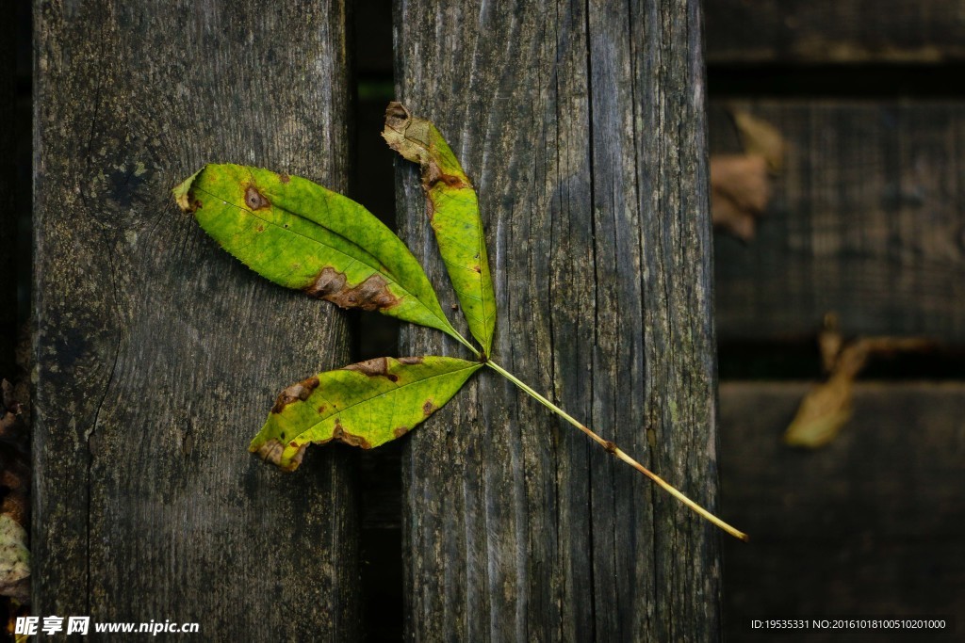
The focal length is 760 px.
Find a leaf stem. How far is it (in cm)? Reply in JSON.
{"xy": [619, 454], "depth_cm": 21.4}
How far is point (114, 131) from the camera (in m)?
0.23
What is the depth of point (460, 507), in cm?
22.3
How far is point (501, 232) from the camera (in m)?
0.23
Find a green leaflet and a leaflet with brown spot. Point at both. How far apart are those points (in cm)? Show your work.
Green leaflet: pixel (310, 240), depth ~ 21.4 cm
Leaflet with brown spot: pixel (449, 216), depth ~ 21.9 cm
Offset across the image ~ 4.0 cm
Depth offset = 21.9 - 21.4 = 0.5 cm
Total distance = sqrt(offset across the image**2 + depth offset**2) = sqrt(4.0**2 + 0.5**2) = 4.0 cm
